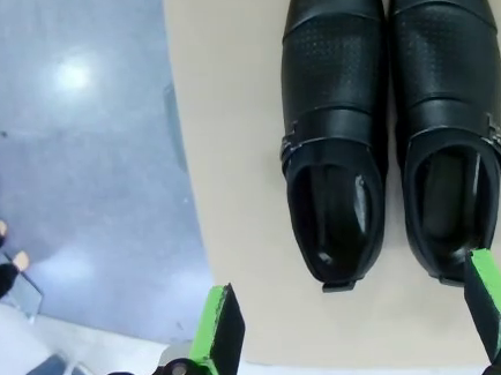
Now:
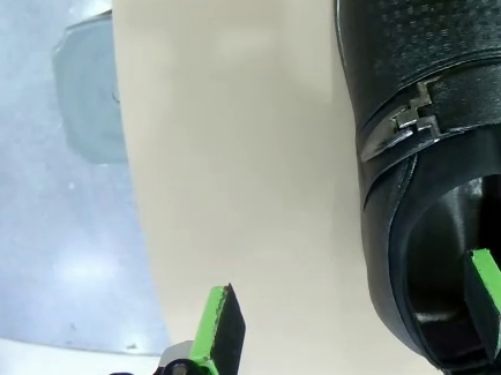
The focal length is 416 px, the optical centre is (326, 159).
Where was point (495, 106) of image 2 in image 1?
[314, 133]
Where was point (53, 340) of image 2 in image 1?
[158, 336]
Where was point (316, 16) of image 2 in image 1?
[273, 85]
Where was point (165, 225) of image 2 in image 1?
[204, 203]
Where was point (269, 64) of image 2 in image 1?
[251, 113]
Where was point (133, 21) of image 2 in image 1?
[182, 92]
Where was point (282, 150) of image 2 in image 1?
[263, 161]
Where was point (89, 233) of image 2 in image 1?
[197, 242]
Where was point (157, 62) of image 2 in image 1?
[195, 114]
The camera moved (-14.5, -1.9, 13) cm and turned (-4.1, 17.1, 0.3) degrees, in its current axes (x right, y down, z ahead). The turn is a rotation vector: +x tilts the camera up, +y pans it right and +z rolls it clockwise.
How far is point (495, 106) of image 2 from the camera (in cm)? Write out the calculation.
Match in image 1: (314, 133)
Lens distortion: too large to triangulate
Depth ~ 13.1 cm
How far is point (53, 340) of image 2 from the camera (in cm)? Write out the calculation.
Match in image 1: (158, 336)
Lens distortion: too large to triangulate
Depth ~ 127.9 cm
